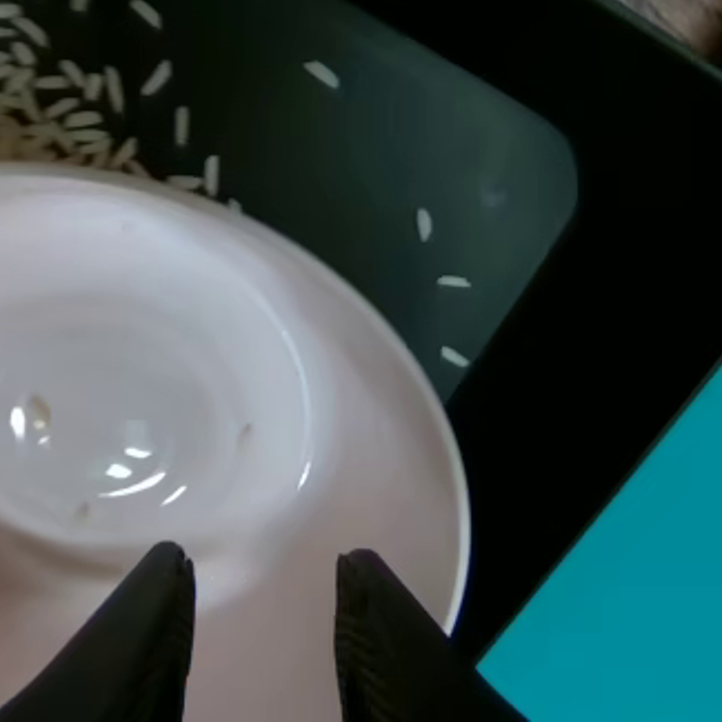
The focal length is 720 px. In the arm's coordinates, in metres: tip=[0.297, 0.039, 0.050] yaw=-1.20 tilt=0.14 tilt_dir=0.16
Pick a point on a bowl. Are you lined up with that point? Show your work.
Bowl: pixel (14, 369)
Going straight down, the gripper lands at: (254, 416)
Gap right in the picture ≈ -0.047 m
Gap up in the picture ≈ 0.009 m
Picture right, in the arm's axes = (cos(yaw), sin(yaw)) = (cos(-1.20), sin(-1.20)) = (0.362, -0.932)
Picture up, in the arm's axes = (-sin(yaw), cos(yaw)) = (0.932, 0.362)
Move = gap right · picture right + gap up · picture up = -0.047 · (0.362, -0.932) + 0.009 · (0.932, 0.362) = (-0.009, 0.047) m
New position = tip + move = (0.297, 0.039) + (-0.009, 0.047) = (0.288, 0.086) m
Length of the move = √((-0.009)² + 0.047²) = 0.048 m
Lined up (within 0.02 m)? 0.048 ≥ 0.02, so no
